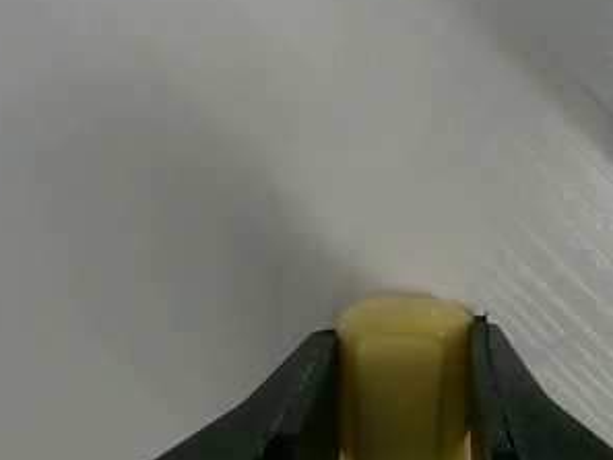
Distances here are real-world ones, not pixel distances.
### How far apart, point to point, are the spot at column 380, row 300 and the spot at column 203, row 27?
Approximately 5.8 centimeters.

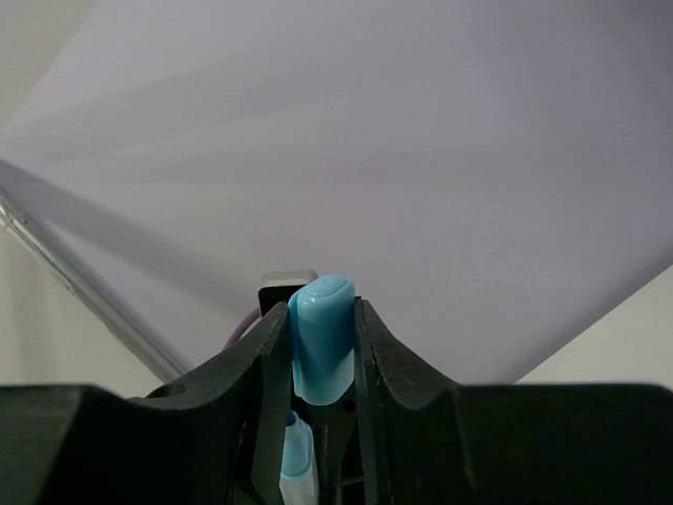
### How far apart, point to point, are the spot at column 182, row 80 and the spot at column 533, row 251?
Approximately 59.4 centimeters.

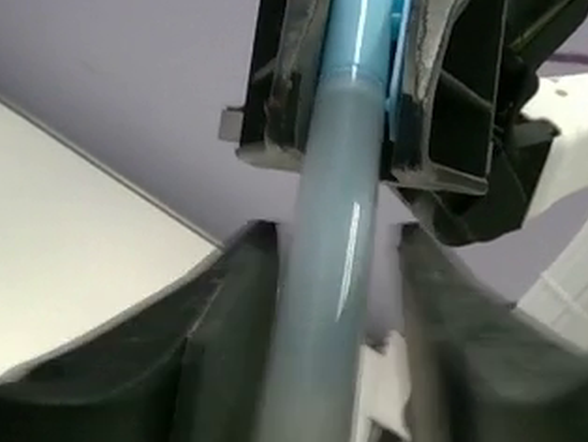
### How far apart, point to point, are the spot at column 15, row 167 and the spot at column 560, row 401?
Approximately 77.7 centimeters.

